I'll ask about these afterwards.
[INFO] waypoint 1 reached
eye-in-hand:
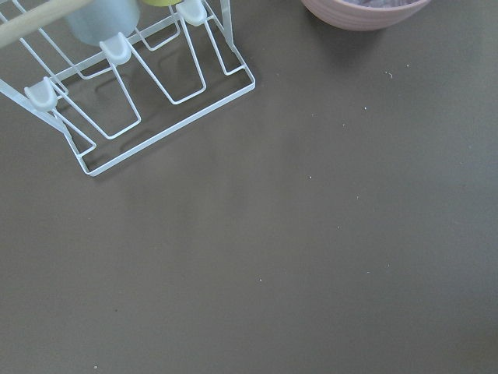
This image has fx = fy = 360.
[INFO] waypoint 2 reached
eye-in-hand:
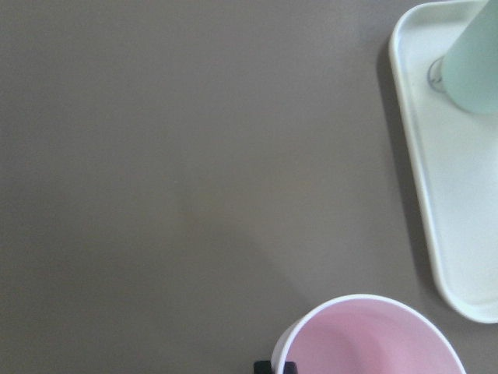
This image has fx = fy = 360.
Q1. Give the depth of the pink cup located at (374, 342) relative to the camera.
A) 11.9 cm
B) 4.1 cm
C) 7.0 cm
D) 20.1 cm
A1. D)

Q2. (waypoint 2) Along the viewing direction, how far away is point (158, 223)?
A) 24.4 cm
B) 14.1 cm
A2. A)

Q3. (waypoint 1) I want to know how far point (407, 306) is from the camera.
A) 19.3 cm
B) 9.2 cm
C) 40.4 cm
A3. C)

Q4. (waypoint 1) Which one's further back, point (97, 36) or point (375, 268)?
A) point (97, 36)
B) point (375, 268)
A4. B)

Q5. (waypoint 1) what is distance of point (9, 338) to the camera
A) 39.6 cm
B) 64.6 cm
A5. A)

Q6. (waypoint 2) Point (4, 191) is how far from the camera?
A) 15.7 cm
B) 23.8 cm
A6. B)

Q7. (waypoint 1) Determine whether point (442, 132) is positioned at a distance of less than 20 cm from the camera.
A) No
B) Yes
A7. A)

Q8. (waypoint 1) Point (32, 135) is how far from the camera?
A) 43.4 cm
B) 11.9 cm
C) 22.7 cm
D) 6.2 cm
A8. A)

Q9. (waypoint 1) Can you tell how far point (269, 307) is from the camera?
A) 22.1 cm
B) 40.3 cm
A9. B)

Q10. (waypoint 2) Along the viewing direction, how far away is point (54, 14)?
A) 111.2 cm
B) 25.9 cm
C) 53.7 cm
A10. B)

